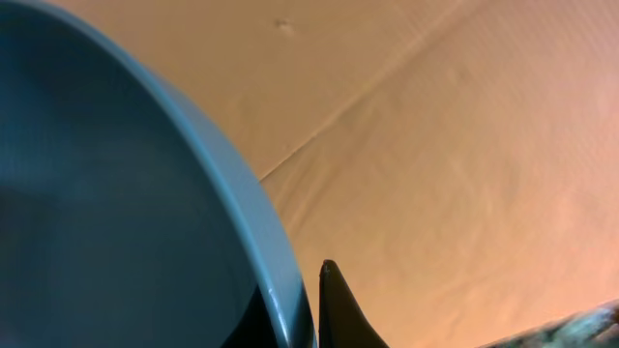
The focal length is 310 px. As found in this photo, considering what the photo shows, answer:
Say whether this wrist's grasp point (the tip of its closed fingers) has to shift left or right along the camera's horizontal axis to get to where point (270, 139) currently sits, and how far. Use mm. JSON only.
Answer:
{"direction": "left", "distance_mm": 46}

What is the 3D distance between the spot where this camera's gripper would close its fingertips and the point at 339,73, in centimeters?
29.5

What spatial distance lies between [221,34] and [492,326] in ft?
1.759

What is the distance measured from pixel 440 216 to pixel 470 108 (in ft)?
0.454

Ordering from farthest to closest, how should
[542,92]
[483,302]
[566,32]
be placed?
[483,302], [542,92], [566,32]

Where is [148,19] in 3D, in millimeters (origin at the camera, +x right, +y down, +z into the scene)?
(-188, -182, 370)

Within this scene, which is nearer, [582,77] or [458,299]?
[582,77]

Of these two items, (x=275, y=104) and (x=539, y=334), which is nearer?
(x=275, y=104)

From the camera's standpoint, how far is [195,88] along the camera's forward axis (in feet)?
1.301

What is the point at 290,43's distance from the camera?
346mm

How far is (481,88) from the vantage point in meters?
0.324

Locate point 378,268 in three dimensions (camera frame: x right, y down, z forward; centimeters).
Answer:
(10.4, 13.9, 45.2)

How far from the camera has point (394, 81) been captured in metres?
0.340

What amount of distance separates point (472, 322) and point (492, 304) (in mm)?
45

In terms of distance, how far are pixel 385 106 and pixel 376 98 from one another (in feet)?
0.046

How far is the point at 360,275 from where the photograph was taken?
466 mm

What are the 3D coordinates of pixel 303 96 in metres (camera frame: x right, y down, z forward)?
(-0.004, -0.090, 0.370)

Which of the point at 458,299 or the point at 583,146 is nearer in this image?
the point at 583,146

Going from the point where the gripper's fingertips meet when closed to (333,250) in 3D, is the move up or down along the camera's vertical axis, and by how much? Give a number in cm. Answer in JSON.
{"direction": "down", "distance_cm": 8.0}

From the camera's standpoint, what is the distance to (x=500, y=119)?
0.333 m

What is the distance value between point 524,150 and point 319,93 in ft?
0.770

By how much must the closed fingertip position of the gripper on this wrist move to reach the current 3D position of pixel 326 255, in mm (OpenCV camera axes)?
(30, 89, 370)

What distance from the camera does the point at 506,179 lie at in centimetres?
35.9

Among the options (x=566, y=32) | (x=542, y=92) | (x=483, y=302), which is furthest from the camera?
(x=483, y=302)

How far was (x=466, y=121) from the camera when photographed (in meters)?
0.341

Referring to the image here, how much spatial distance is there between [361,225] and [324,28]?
25.2 centimetres

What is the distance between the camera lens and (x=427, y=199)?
0.391 m
